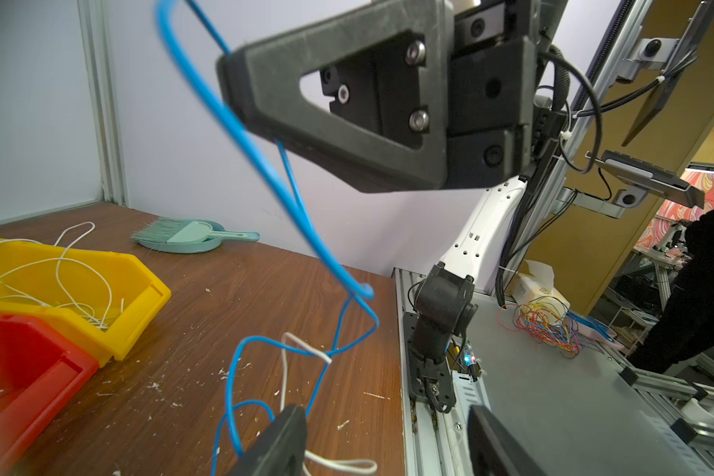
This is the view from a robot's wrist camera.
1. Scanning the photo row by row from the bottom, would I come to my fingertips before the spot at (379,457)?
no
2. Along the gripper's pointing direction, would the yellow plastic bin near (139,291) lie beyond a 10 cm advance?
yes
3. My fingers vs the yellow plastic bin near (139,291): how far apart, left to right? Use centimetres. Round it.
33 left
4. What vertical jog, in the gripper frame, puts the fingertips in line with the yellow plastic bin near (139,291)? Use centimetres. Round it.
11 down
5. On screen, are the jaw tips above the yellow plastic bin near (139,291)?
no
